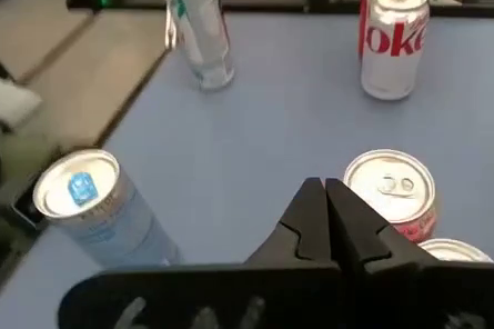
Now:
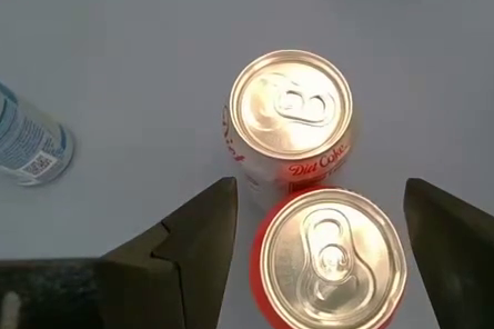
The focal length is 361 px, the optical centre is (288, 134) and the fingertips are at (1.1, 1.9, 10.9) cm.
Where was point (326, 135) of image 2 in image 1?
[419, 204]
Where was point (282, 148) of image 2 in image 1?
[391, 216]
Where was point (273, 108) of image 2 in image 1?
[376, 189]
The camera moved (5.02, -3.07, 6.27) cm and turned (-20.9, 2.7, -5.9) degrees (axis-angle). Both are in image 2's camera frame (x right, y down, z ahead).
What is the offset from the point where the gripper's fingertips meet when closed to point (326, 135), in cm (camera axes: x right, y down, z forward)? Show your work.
Match in image 1: (419, 204)
Lens distortion: small
Without the rotation = (419, 204) rotated by (20.9, -2.7, 5.9) degrees = (398, 83)
Parallax in x = 398 − 326 = 72 px
Pixels from centre = 398 − 288 = 110 px
Depth = (focal length × move right − pixels from centre × move ahead) ÷ parallax = (361 × 5.02 − 110 × 6.27) ÷ 72 = (1812.22 − 689.7) ÷ 72 = 1122.52 ÷ 72 = 15.6 cm
Right of the camera = (x − centre x) × depth ÷ focal length = (326 − 288) × 15.6 ÷ 361 = 1.6 cm
Down from the camera = (y − centre y) × depth ÷ focal length = (135 − 134) × 15.6 ÷ 361 = 0.0 cm
Offset = (right, down, depth) − fingertips = (1.6, 0.0, 15.6) − (1.1, 1.9, 10.9) = (0.5, -1.9, 4.7) cm
Between the fingers? no
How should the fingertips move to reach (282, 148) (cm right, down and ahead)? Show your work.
Match in image 1: (391, 216)
Lens distortion: small
Without the rotation = (391, 216) rotated by (20.9, -2.7, 5.9) degrees = (369, 92)
Parallax in x = 369 − 282 = 87 px
Pixels from centre = 369 − 288 = 81 px
Depth = (focal length × move right − pixels from centre × move ahead) ÷ parallax = (361 × 5.02 − 81 × 6.27) ÷ 87 = (1812.22 − 507.87) ÷ 87 = 1304.35 ÷ 87 = 15.0 cm
Right of the camera = (x − centre x) × depth ÷ focal length = (282 − 288) × 15.0 ÷ 361 = -0.2 cm
Down from the camera = (y − centre y) × depth ÷ focal length = (148 − 134) × 15.0 ÷ 361 = 0.6 cm
Offset = (right, down, depth) − fingertips = (-0.2, 0.6, 15.0) − (1.1, 1.9, 10.9) = (-1.3, -1.3, 4.1) cm
Between the fingers? no
